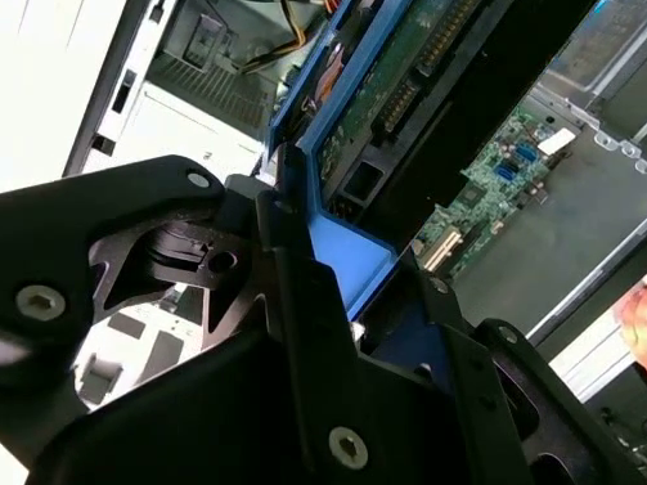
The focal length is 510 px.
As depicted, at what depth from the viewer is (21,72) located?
1.420 feet

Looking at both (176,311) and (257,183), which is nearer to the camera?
(257,183)

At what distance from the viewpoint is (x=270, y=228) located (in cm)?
10.7

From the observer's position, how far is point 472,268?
20.40 inches

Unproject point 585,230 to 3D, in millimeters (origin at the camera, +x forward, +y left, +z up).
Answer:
(398, -201, 9)

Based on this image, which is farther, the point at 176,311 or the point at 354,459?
the point at 176,311

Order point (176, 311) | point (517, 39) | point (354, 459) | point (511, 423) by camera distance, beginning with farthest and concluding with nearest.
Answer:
point (176, 311), point (517, 39), point (511, 423), point (354, 459)

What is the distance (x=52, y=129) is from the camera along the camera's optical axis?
460 mm

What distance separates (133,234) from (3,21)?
0.44 m

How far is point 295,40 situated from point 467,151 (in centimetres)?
30.5

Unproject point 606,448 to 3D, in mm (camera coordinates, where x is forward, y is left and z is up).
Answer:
(98, -53, -39)

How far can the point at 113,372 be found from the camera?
1.976 ft

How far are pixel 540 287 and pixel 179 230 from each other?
1.226ft

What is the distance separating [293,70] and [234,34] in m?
0.06

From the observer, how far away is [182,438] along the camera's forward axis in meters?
0.06

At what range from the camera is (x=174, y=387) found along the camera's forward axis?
2.75 inches

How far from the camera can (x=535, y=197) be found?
1.568 ft

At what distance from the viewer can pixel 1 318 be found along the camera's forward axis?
0.201ft

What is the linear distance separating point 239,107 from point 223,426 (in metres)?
0.30

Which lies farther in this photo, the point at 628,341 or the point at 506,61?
the point at 628,341

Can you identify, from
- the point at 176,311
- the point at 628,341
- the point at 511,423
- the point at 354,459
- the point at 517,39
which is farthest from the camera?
the point at 628,341

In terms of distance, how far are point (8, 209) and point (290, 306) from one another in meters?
0.05

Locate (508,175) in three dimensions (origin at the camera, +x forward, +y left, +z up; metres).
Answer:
(0.468, -0.167, 0.061)
